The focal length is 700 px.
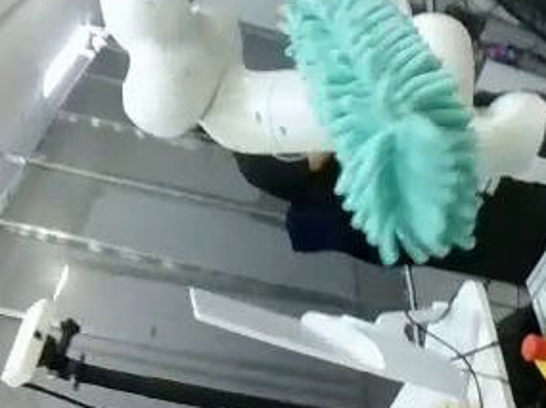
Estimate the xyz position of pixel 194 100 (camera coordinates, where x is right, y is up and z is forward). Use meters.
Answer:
(-0.096, 0.125, 0.833)

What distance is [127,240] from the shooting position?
12.264 ft

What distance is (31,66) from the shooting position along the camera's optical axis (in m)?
3.88

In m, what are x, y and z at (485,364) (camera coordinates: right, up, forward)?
(0.312, -0.238, 0.978)

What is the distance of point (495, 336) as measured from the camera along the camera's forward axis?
0.98m

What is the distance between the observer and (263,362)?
11.036ft

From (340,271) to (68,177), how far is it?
5.535 ft

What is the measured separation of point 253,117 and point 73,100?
3.96 m

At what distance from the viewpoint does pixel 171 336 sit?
3323 millimetres

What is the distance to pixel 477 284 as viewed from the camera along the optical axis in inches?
42.54

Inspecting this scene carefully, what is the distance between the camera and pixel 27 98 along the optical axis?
3943 millimetres

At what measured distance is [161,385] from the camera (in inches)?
21.15

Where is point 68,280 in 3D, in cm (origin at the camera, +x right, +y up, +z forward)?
(-103.6, -37.4, 339.4)

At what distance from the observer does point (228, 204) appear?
4.20 m
